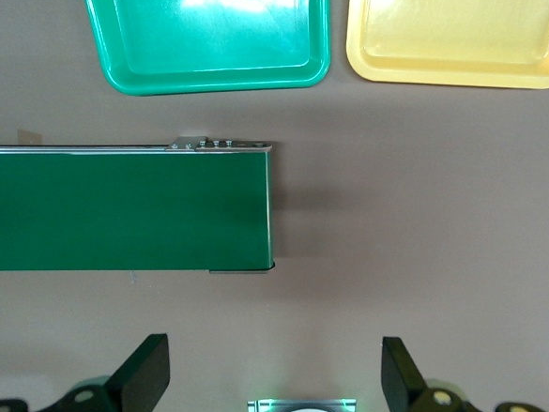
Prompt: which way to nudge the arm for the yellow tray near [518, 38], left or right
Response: My answer: right.

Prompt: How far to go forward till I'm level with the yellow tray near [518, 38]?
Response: 27.4 cm ahead.

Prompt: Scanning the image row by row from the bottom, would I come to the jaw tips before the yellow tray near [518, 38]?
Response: Yes.

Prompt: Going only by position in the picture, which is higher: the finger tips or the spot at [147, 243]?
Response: In the picture, the spot at [147, 243] appears higher than the finger tips.

